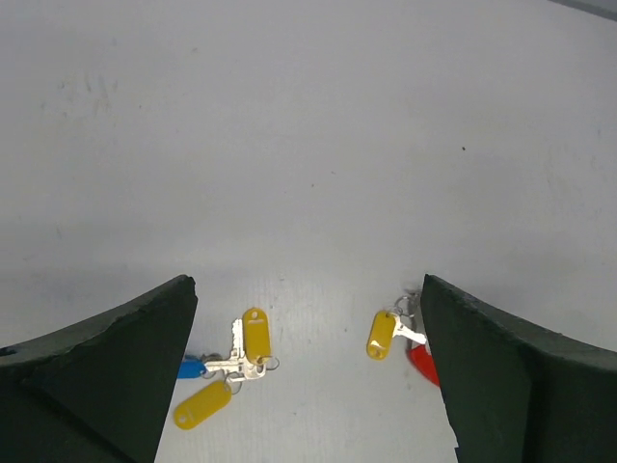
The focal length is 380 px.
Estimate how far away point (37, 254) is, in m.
0.284
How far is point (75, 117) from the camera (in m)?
0.308
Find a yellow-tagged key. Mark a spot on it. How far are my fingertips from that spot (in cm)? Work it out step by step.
Where the fingertips would meet: pixel (309, 281), depth: about 14.9 cm
Yellow-tagged key: pixel (210, 399), depth: about 30.7 cm
Ahead = object depth - fingertip depth = 30.7 - 14.9 = 15.8 cm
Right of the fingertips: about -8.0 cm
Down from the fingertips: about 11.6 cm
Distance = sqrt(ahead^2 + right^2 + down^2) = sqrt(15.8^2 + (-8.0)^2 + 11.6^2) = 21.2 cm
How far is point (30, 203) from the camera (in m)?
0.287
